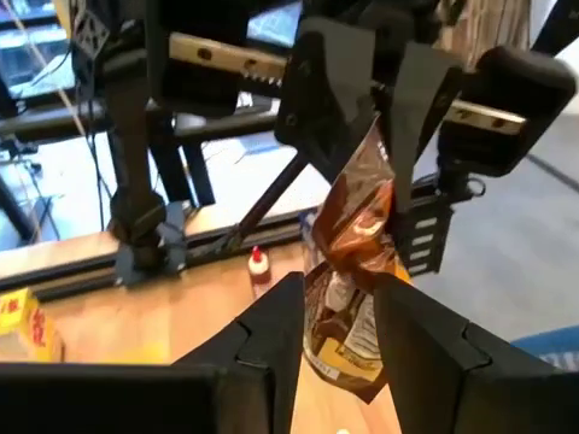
Question: depth of the point at (x=222, y=164)
I need it in meters.
Answer: 2.496 meters

Question: I'd like the distance from the camera to the point at (x=211, y=40). I need it in meters.
Answer: 0.170 meters

Question: Is the point at (x=334, y=334) nearer the camera than the point at (x=186, y=274) is?
Answer: yep

Question: How far is the point at (x=91, y=199) from where the picture was taken? I need it in meters.
Answer: 2.343 meters

Question: Give me the range from the camera to the point at (x=399, y=399). I need it in meters.
Answer: 0.084 meters

Question: At what distance from the camera does the point at (x=572, y=320) appear? I need it in meters.
Answer: 1.544 meters

